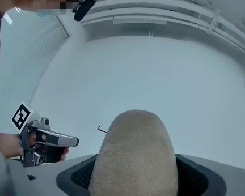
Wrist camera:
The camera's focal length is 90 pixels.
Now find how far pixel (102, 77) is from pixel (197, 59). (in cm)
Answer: 122.9 cm
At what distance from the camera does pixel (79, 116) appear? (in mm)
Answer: 823 mm
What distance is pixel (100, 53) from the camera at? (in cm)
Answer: 118.5 cm
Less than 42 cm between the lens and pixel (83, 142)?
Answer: No
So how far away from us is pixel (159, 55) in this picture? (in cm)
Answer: 97.4 cm
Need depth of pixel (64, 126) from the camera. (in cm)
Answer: 81.6 cm
